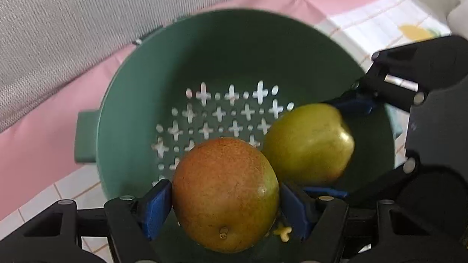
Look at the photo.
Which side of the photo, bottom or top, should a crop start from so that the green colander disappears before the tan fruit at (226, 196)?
top
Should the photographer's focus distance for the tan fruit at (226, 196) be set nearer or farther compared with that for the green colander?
nearer
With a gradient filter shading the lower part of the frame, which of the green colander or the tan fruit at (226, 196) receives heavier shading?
the tan fruit
